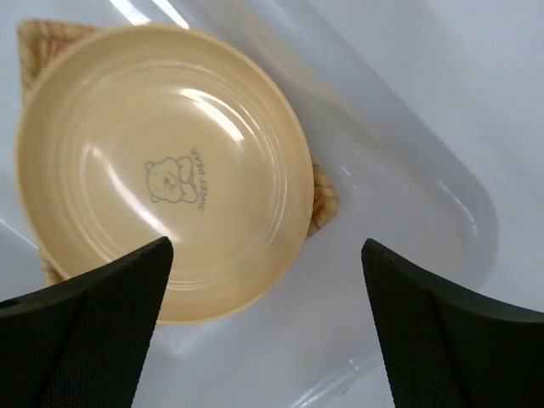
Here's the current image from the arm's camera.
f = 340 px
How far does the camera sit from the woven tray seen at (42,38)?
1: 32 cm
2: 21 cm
2

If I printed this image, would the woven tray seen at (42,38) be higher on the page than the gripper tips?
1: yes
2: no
1

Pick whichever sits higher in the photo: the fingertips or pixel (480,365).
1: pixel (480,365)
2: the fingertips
2

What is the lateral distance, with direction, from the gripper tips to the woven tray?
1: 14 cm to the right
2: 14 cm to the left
2

